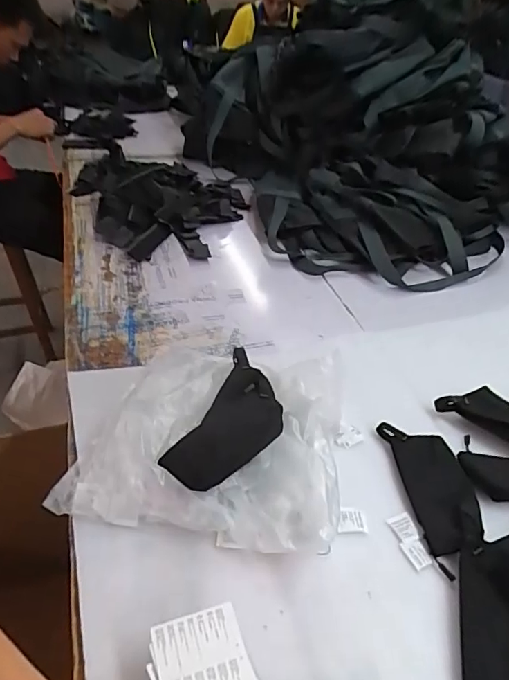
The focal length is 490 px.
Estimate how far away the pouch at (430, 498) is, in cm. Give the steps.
Endpoints: (386, 423), (446, 556)
Actual size: about 21.6 cm
Size in pixels = sqrt((446 - 386)^2 + (556 - 423)^2) = 146 px
Distance from the camera = focal length * actual size / size in pixels = 490 * 21.6 / 146 = 72.5 cm
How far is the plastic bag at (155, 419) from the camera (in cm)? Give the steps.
Endpoints: (44, 502), (338, 502)
Actual size: about 44.9 cm
Size in pixels = 338 - 44 = 294 px
Distance from the camera = focal length * actual size / size in pixels = 490 * 44.9 / 294 = 74.8 cm
